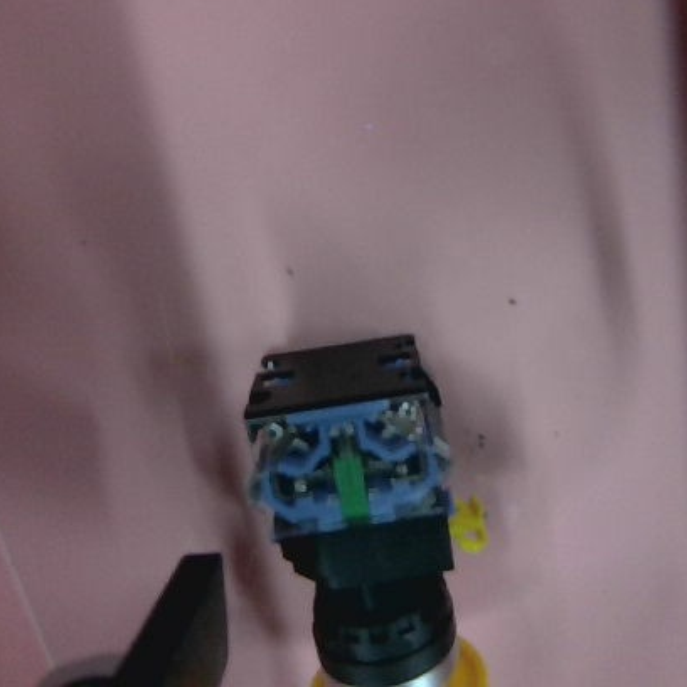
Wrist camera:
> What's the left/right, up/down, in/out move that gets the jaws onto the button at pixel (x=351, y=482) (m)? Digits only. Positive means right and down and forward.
[-0.020, -0.025, -0.019]
